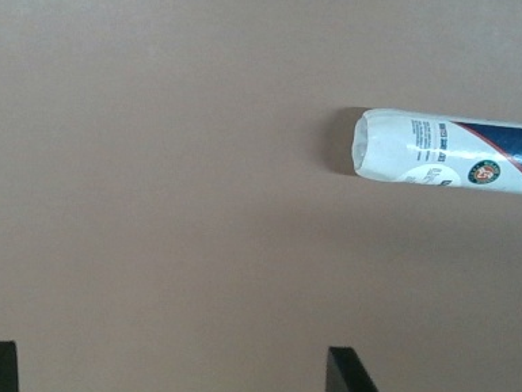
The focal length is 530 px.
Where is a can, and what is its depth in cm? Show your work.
Position in the image: (399, 145)
Edge pixels: (467, 186), (474, 120)
Span in pixels = sqrt((474 - 467)^2 + (186 - 120)^2) = 66 px
Physical span ≈ 6.6 cm
Depth = focal length * physical span / span in pixels = 530 * 6.6 / 66 = 53.0 cm
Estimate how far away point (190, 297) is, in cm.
63.7
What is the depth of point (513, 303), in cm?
62.3
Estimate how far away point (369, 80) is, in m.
0.569
